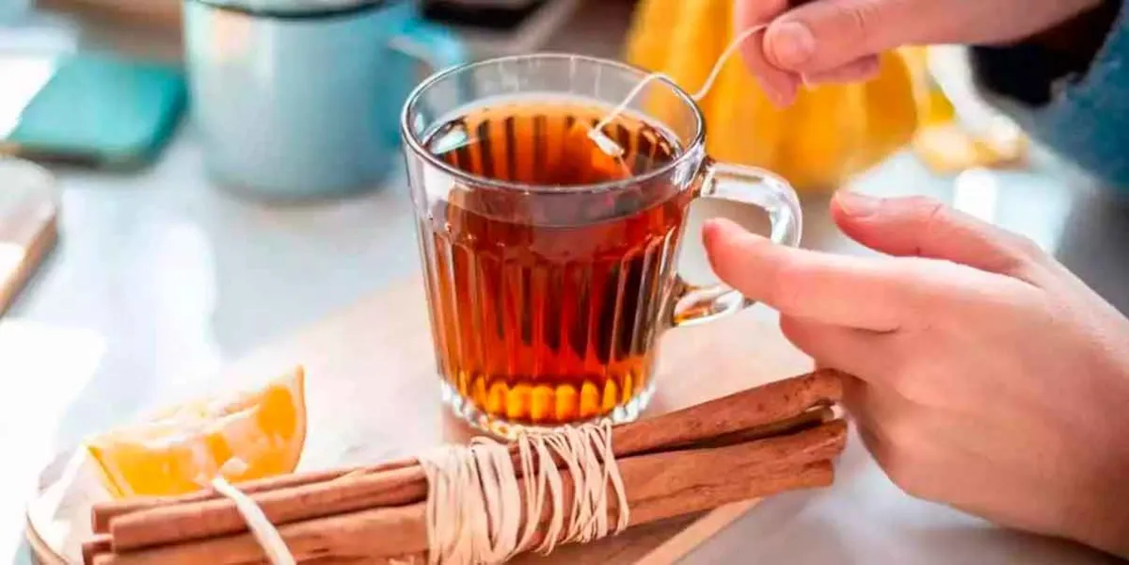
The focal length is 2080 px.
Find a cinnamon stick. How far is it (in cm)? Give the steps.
Location: (410, 478)
Opposite edges: (117, 535), (839, 394)
Apparent span = sqrt((839 - 117)^2 + (535 - 394)^2) = 736 px
Real span: about 18.0 cm
Depth = focal length * real span / apparent span = 2080 * 18.0 / 736 = 50.9 cm
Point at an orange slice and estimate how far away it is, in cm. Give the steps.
Location: (207, 442)
Opposite edges: (101, 471), (304, 414)
Apparent span = sqrt((304 - 101)^2 + (471 - 414)^2) = 211 px
Real span: about 5.4 cm
Depth = focal length * real span / apparent span = 2080 * 5.4 / 211 = 53.2 cm
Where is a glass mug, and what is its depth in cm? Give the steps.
Location: (560, 234)
Opposite edges: (549, 427), (574, 57)
Apparent span = sqrt((574 - 549)^2 + (427 - 57)^2) = 371 px
Real span: about 10.0 cm
Depth = focal length * real span / apparent span = 2080 * 10.0 / 371 = 56.1 cm
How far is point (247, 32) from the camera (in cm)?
64.1
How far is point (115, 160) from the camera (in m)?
0.687
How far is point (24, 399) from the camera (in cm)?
57.7
